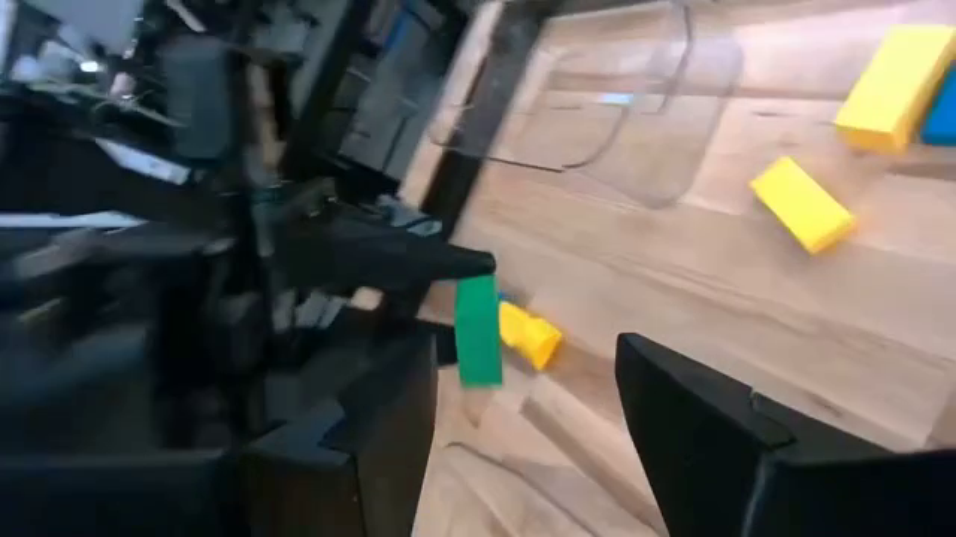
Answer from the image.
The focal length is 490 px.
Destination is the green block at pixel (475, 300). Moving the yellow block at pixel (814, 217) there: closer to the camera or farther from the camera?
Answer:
closer
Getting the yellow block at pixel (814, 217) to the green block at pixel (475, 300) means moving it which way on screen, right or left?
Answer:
left
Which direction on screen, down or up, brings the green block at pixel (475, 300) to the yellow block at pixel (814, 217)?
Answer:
up
